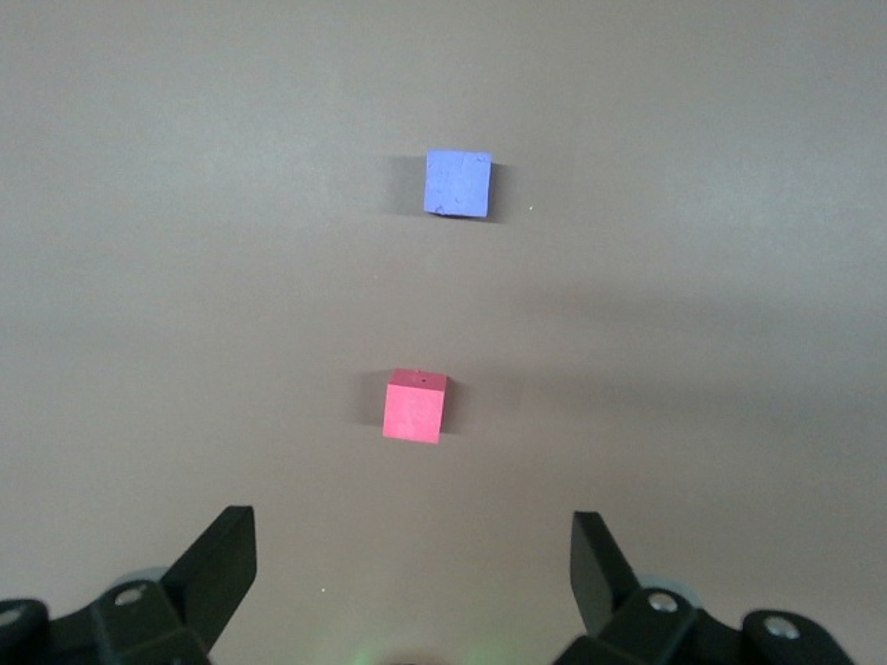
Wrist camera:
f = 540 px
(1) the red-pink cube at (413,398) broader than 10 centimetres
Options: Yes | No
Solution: No
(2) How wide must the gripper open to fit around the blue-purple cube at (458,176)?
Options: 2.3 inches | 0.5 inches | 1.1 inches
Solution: 2.3 inches
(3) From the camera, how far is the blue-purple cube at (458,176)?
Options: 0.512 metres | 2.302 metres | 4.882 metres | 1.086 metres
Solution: 0.512 metres
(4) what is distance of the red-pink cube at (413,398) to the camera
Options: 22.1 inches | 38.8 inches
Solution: 22.1 inches
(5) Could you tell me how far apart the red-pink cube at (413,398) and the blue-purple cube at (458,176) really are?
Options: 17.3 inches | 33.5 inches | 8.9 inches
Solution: 8.9 inches
